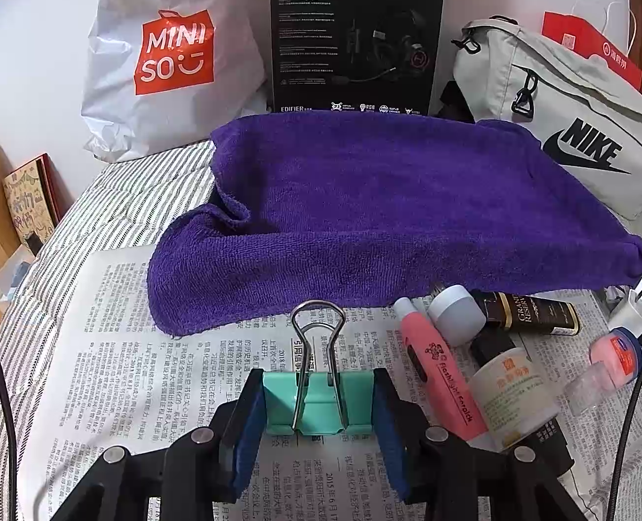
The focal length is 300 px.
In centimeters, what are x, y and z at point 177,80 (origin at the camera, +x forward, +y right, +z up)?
(24.7, -14.4, 19.1)

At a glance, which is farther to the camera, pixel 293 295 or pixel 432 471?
pixel 293 295

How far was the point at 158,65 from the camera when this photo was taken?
0.751 ft

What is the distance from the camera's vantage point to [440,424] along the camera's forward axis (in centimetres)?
10.3

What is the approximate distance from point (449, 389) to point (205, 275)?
11.5 cm

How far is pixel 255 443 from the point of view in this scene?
0.263 ft

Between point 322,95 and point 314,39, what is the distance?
0.079 meters

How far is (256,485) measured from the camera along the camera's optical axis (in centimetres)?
8.7

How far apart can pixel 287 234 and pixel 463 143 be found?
0.867ft

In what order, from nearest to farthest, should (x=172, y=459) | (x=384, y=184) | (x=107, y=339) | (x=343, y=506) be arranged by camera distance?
(x=172, y=459) → (x=343, y=506) → (x=107, y=339) → (x=384, y=184)

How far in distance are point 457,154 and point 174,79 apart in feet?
0.996

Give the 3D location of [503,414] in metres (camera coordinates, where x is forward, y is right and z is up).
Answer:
(0.081, 0.064, -0.051)

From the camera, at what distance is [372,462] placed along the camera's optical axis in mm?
95

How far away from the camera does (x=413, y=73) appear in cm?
33.2

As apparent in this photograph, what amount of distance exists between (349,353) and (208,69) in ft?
0.976

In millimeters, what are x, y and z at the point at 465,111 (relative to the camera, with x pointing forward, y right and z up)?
(394, 222, 239)

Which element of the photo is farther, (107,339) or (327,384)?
(107,339)

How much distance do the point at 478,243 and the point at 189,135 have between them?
1.054 feet

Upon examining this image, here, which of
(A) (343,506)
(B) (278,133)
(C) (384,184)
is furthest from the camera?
(B) (278,133)

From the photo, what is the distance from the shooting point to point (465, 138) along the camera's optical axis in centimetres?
29.3

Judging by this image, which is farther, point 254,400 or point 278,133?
point 278,133

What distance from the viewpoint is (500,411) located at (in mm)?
82

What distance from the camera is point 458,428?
0.094 meters
